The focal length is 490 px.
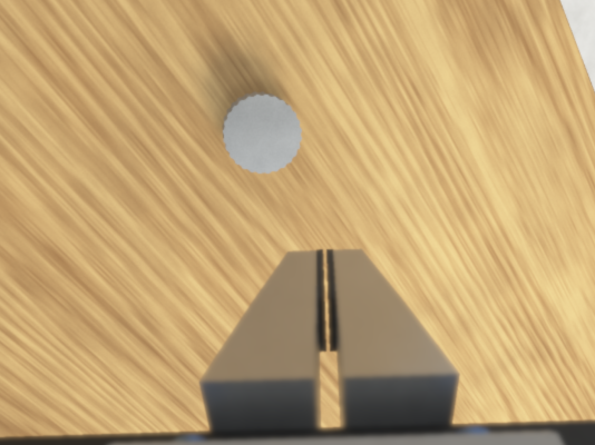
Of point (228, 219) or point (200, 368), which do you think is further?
point (200, 368)

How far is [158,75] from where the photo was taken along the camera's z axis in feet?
0.781

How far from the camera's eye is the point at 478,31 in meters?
0.255

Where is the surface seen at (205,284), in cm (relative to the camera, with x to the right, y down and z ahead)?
(-5.2, 3.5, 27.6)

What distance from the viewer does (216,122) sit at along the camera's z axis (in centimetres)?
24.9

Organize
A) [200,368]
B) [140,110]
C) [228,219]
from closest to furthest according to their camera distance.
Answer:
[140,110], [228,219], [200,368]

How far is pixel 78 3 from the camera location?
224 mm

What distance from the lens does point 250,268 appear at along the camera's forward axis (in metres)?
0.277

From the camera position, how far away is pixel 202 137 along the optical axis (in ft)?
0.821

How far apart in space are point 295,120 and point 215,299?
11.3 centimetres

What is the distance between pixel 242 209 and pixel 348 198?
0.059 m

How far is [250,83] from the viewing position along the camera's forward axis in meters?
0.246

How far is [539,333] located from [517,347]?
0.060ft

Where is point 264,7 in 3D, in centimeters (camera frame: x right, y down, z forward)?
(-1.5, -10.2, 23.5)

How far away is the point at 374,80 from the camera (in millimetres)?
255

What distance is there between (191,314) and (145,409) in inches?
2.76

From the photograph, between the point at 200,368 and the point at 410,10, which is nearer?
the point at 410,10
